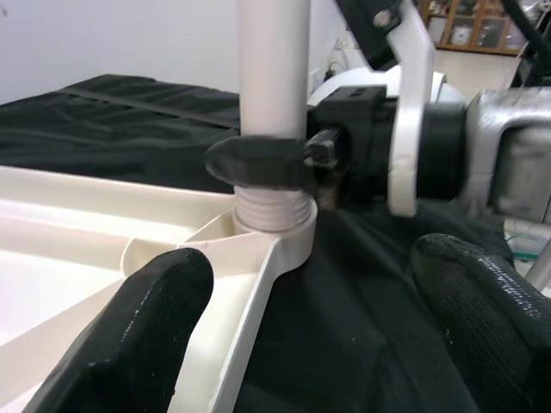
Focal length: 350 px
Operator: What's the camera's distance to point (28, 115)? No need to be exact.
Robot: 45 centimetres
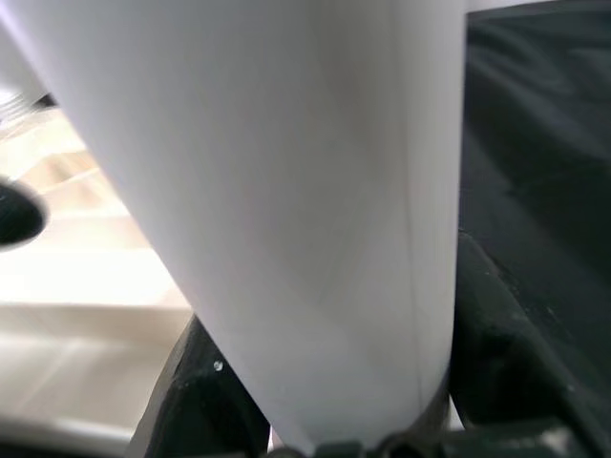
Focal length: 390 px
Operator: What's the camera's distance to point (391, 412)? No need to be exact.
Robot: 6 centimetres
